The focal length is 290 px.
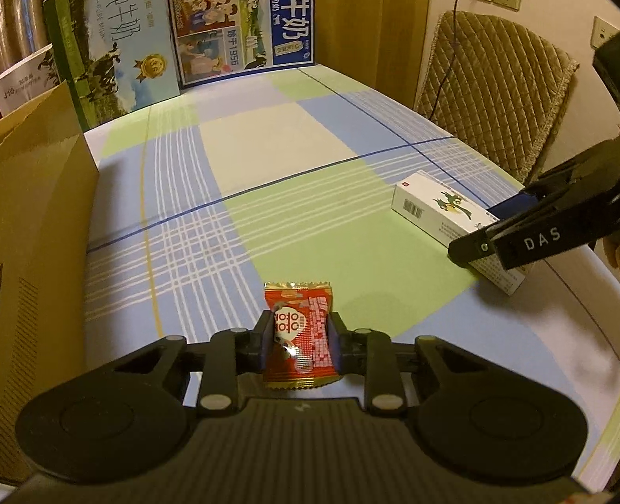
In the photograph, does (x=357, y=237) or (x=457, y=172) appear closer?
(x=357, y=237)

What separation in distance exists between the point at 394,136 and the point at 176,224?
26.8 cm

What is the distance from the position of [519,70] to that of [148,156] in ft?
2.594

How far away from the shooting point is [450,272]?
0.200 m

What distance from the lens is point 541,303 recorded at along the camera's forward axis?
177 mm

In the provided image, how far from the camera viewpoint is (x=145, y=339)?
0.163m

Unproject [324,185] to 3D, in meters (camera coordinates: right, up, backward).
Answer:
(0.013, 0.061, -0.264)

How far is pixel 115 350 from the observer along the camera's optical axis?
154 millimetres

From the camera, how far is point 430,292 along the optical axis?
0.621 ft

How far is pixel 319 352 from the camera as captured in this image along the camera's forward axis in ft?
0.472

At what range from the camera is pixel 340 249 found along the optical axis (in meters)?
0.214

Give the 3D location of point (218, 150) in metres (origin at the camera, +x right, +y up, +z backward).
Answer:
(-0.103, 0.115, -0.306)

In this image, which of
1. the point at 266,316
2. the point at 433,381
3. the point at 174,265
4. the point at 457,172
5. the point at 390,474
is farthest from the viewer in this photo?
the point at 457,172

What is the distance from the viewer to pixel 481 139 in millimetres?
653

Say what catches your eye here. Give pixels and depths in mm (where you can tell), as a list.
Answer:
- quilted chair [498, 87]: 543 mm
- checked tablecloth [270, 154]: 298 mm
- red snack packet [298, 332]: 149 mm
- tall cardboard box [34, 233]

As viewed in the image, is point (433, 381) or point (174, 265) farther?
point (174, 265)

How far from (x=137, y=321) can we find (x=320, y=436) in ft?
0.558

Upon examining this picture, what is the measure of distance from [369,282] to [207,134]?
27.4cm
